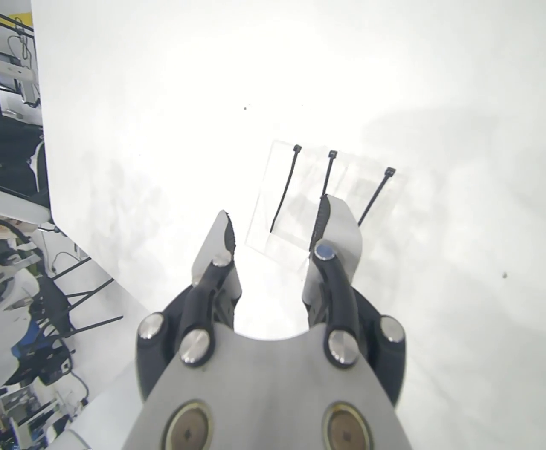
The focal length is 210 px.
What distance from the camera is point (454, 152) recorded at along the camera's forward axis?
131mm

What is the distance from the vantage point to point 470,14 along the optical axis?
11.5 cm

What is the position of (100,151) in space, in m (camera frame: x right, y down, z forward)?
(-0.316, -0.114, 0.338)

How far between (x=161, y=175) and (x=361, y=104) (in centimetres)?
26.4

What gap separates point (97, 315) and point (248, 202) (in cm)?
332.3

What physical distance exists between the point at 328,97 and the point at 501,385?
0.255 meters

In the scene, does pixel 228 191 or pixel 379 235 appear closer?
pixel 379 235

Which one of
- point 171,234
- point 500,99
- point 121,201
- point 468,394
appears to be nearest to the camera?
point 500,99

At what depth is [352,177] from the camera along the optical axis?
0.162 m

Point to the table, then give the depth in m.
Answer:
[170, 106], 0.242 m

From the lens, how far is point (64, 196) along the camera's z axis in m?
0.444

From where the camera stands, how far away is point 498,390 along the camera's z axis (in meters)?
0.141

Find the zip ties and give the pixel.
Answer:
(285, 187)

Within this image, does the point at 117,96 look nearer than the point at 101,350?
Yes

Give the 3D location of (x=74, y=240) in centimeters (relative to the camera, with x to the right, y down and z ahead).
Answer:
(-49.1, 6.1, 45.9)

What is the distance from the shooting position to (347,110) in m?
0.154

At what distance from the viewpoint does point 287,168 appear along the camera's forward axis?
187mm

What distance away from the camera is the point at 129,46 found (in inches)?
10.07

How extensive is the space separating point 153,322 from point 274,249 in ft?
0.487
